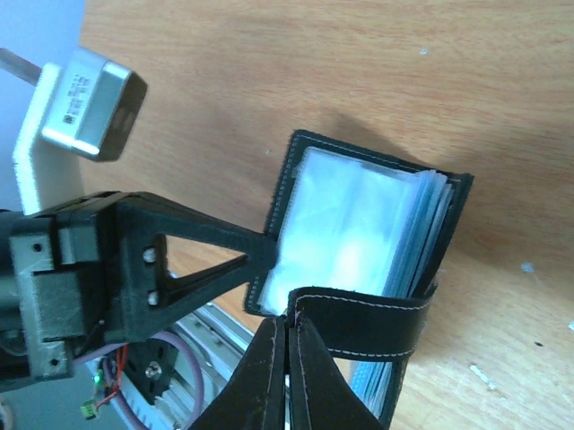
> Depth reading at pixel x=99, y=159? No need to be exact.
About 0.15 meters
> Which of the two, pixel x=401, y=107 or pixel x=51, y=206, is further from the camera?
Pixel x=401, y=107
> If I'm looking through this camera, how far away is pixel x=35, y=208? No need to be exact.
About 0.15 meters
> What's the distance from my viewpoint to pixel x=139, y=367? No need to be exact.
About 0.32 meters
> Checking: how far is pixel x=108, y=117 from my camera right now? No need to be exact.
About 0.15 meters
